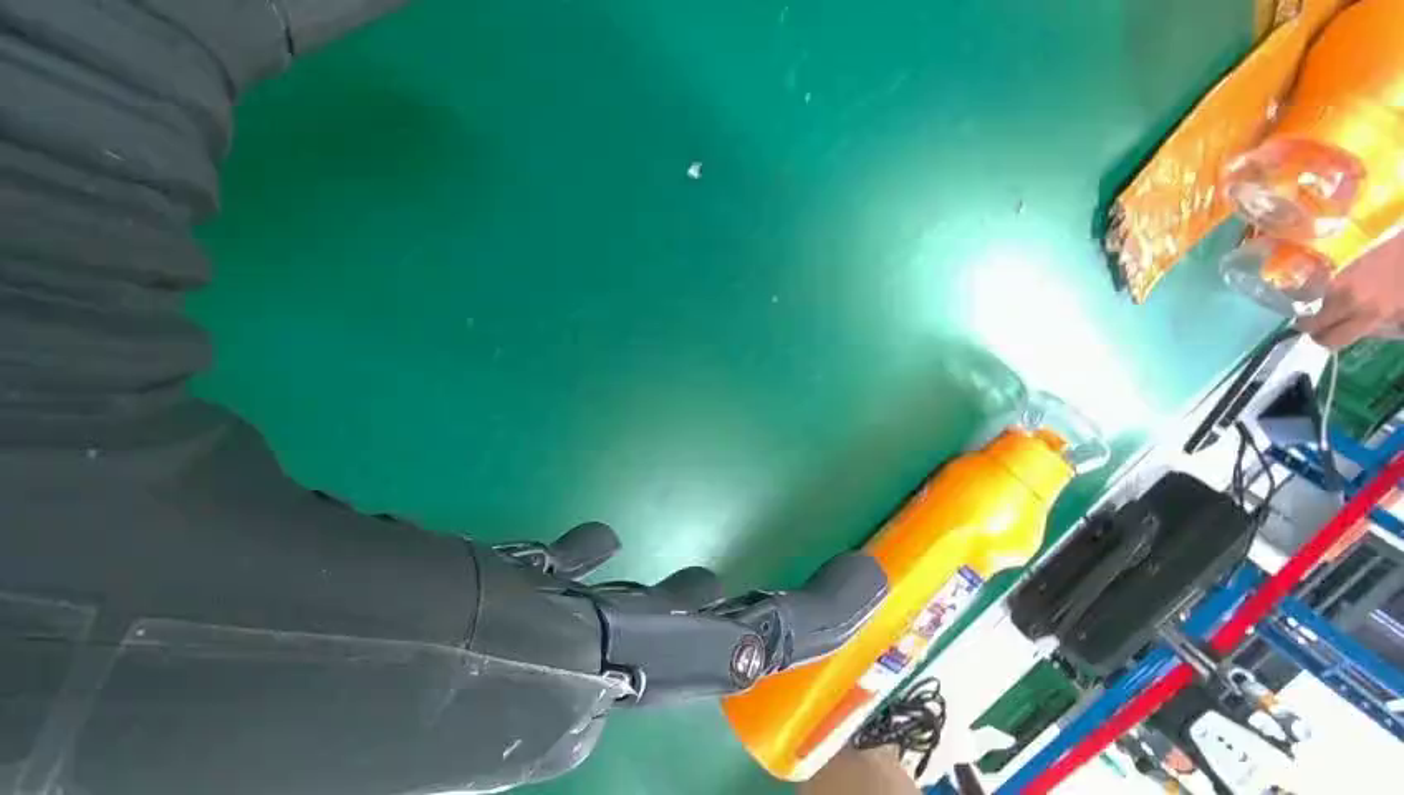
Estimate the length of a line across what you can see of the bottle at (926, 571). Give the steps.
Actual size ≈ 28.3 cm
Edges: (749, 750), (1082, 416)
Size in the image = √((1082 - 749)² + (750 - 416)²) = 472 px
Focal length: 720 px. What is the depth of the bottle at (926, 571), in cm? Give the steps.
Depth = focal length · actual size / size in the image = 720 · 28.3 / 472 = 43.2 cm
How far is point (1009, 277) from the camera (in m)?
0.365
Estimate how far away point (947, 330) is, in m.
0.364
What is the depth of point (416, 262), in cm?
19.2
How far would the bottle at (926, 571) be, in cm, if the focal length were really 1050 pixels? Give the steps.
Depth = focal length · actual size / size in the image = 1050 · 28.3 / 472 = 63.0 cm
